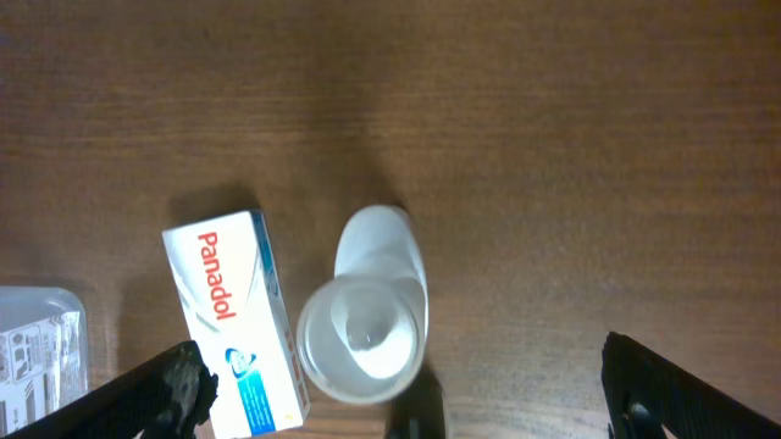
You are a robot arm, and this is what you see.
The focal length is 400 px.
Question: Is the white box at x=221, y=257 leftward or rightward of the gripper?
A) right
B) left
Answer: B)

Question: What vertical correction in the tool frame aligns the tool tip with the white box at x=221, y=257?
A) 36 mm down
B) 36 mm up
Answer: A)

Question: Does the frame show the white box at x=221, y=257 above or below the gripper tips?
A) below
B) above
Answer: B)

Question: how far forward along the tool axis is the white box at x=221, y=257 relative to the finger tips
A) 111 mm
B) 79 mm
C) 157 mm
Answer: A)

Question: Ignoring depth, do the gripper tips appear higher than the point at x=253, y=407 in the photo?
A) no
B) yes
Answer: B)

